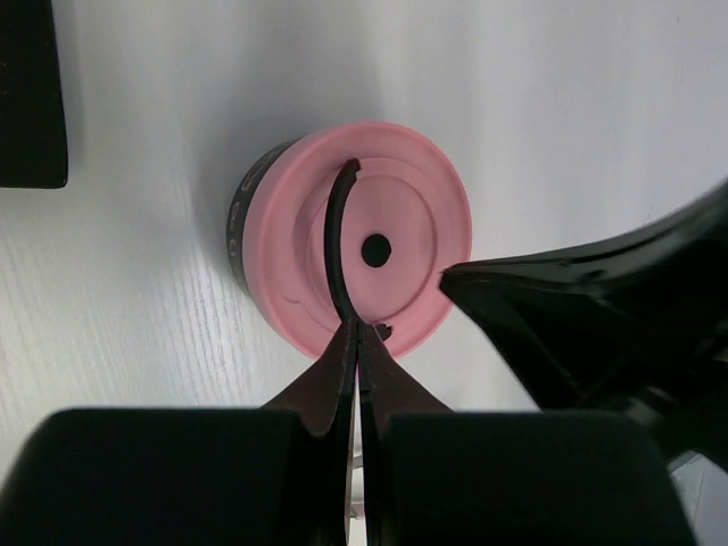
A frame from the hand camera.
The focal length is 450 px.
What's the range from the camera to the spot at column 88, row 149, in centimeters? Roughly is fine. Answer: 21 centimeters
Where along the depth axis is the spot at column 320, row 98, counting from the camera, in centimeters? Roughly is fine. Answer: 26 centimeters
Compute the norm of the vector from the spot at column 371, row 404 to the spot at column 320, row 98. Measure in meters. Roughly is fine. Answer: 0.22 meters
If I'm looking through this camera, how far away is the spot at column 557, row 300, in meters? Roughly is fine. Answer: 0.16 meters
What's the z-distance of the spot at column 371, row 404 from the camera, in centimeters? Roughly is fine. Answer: 8 centimeters
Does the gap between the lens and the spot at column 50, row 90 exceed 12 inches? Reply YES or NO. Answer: NO
